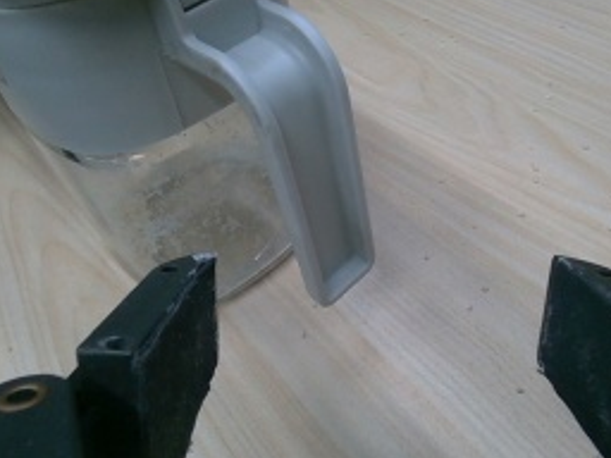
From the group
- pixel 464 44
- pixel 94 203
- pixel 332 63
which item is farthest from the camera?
pixel 464 44

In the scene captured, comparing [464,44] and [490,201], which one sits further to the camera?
[464,44]

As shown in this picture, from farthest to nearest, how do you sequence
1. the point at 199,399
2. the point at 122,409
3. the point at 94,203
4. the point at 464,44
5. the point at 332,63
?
the point at 464,44 → the point at 94,203 → the point at 332,63 → the point at 199,399 → the point at 122,409

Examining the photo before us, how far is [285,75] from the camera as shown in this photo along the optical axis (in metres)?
0.107

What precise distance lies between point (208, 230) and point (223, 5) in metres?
0.069

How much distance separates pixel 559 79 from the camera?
234 millimetres

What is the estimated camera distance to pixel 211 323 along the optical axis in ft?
0.308

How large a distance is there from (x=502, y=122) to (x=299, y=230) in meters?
0.138

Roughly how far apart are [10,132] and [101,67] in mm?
189

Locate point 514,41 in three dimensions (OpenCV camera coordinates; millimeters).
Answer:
(106, -95, 260)

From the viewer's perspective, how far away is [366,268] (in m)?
0.144

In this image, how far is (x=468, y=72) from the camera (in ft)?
0.810

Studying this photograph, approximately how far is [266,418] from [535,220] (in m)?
0.115

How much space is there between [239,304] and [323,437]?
0.179ft

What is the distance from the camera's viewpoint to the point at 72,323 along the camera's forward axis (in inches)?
7.09

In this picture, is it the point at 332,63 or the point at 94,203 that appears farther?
the point at 94,203

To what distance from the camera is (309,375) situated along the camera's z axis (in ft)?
0.506

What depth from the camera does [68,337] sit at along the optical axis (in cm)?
17.6

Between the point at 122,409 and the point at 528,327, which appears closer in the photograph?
the point at 122,409

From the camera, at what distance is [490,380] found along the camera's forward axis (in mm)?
145

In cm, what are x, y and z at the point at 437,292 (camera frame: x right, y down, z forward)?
(4.3, 2.1, 16.7)

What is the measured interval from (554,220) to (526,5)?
0.160 meters

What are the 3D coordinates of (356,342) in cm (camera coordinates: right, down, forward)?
(1.6, 3.5, 16.0)
